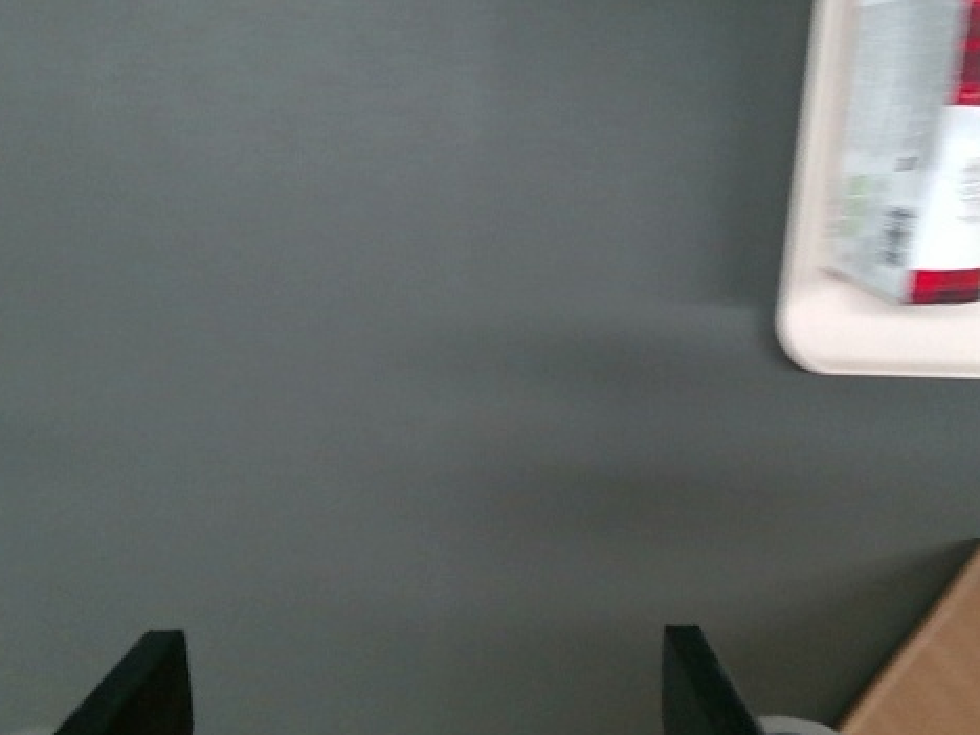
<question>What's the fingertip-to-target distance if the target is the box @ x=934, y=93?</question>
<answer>About 352 mm from the box @ x=934, y=93.</answer>
